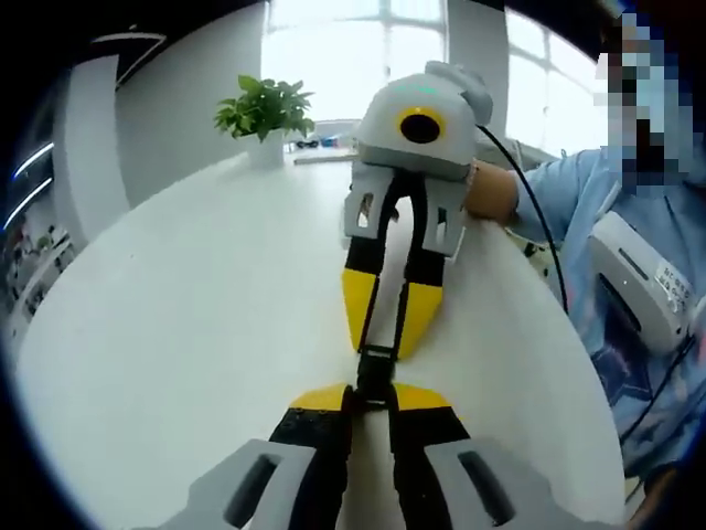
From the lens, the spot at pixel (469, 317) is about 176 millimetres away.
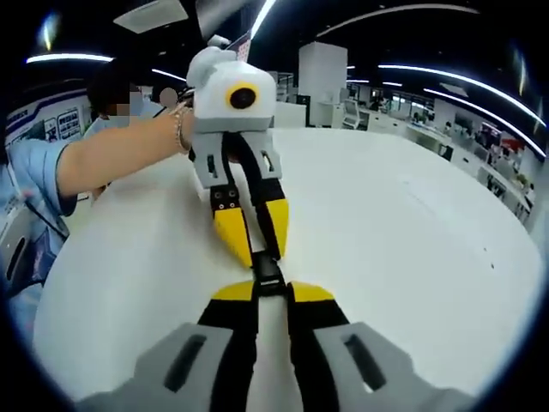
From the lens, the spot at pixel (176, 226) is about 163 millimetres away.
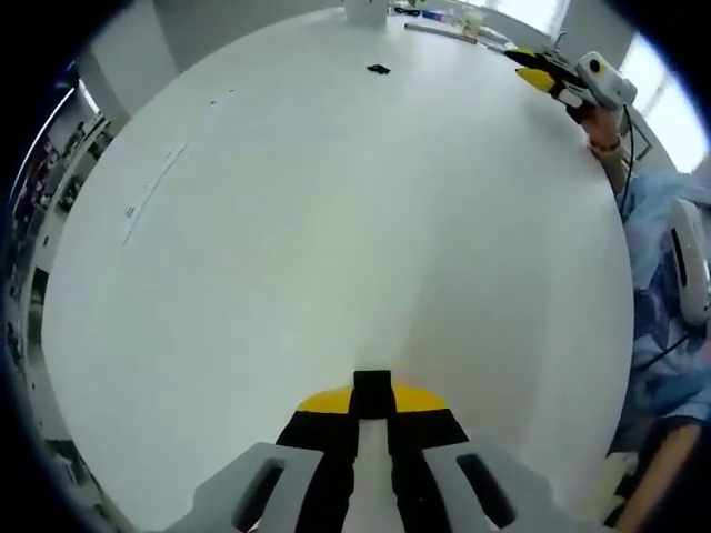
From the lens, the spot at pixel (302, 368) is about 125 millimetres away.
